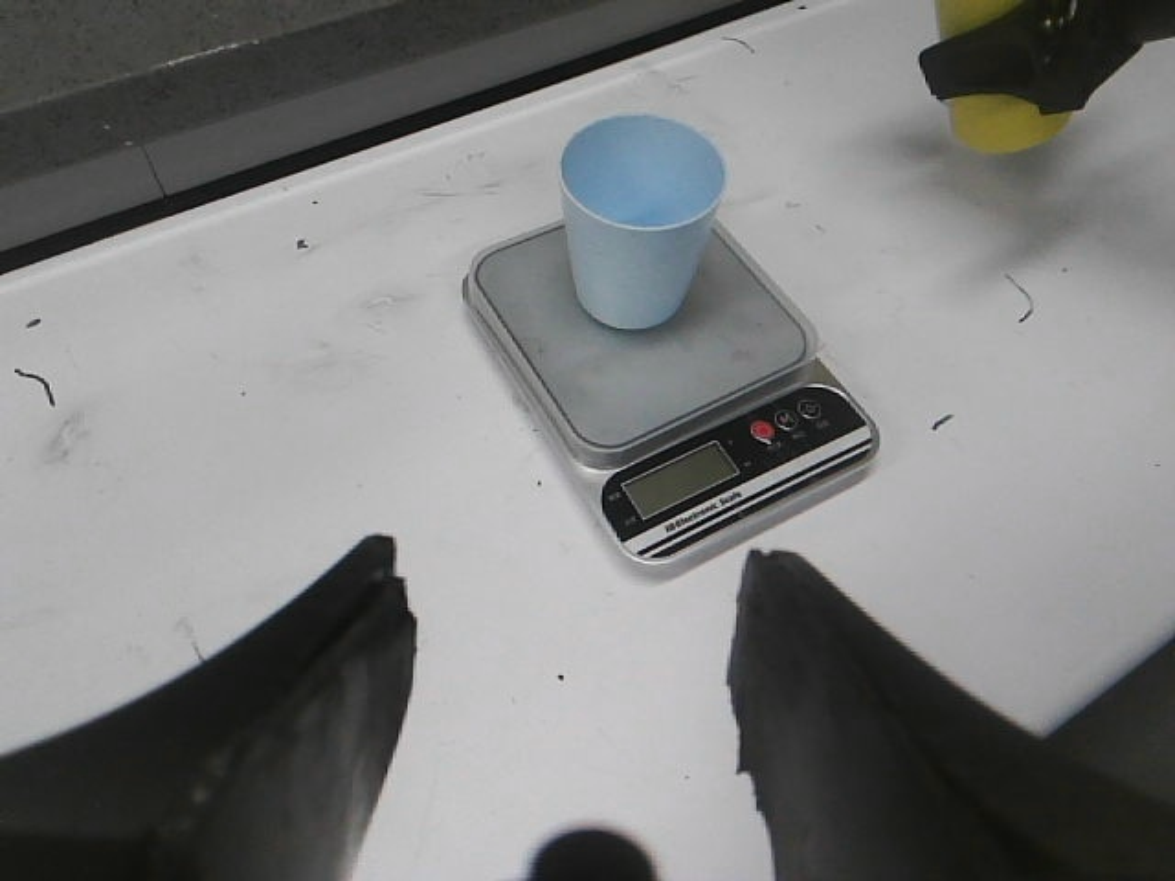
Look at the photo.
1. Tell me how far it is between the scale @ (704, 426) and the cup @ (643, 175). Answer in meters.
0.125 meters
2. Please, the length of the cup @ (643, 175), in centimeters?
9.9 centimeters
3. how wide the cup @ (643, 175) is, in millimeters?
64 millimeters
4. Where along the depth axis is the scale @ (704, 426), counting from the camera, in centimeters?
43.7 centimeters
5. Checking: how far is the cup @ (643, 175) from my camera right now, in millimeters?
435 millimeters
